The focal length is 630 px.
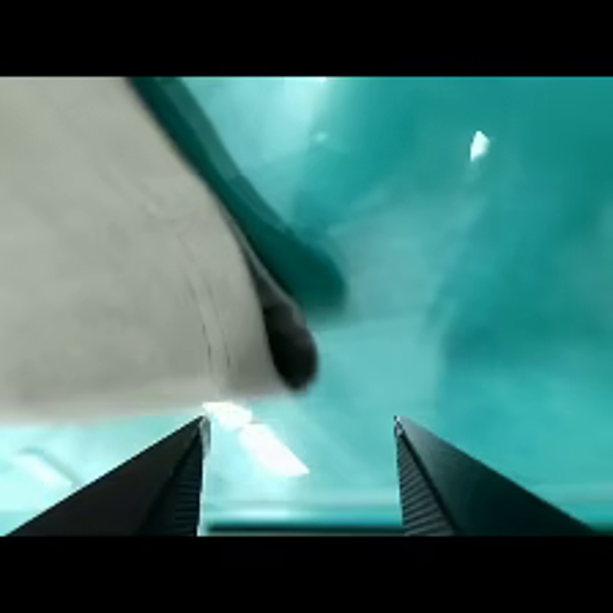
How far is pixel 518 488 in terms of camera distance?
0.408 ft

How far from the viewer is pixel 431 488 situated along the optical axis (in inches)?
5.51

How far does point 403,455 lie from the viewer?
0.537 feet

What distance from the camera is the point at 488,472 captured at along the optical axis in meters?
0.132

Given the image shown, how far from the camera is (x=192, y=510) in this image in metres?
0.154

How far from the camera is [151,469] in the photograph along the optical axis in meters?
0.131

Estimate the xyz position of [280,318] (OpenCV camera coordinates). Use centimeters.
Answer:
(0.4, -0.6, 16.5)

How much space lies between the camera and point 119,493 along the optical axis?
11.9 centimetres

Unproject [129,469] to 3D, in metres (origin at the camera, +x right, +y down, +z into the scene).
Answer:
(-0.028, 0.027, 0.131)

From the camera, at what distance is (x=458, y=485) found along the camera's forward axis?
0.421 feet

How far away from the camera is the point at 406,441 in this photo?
159mm
